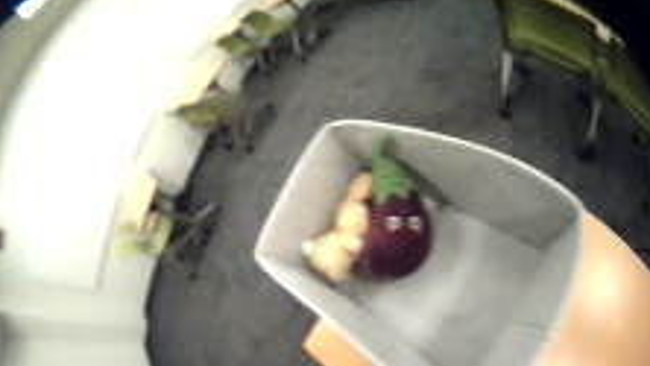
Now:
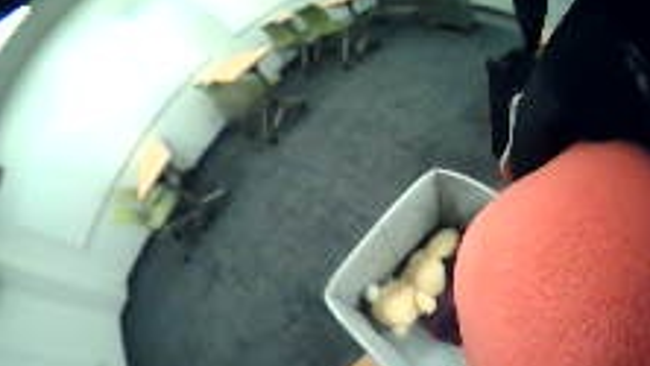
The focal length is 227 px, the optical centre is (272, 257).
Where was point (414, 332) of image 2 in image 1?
[357, 274]
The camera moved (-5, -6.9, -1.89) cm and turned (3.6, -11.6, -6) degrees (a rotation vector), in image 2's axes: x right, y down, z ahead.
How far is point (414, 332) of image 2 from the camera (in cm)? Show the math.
In image 1: (357, 274)
Lens distortion: too large to triangulate
Depth ≈ 35.6 cm
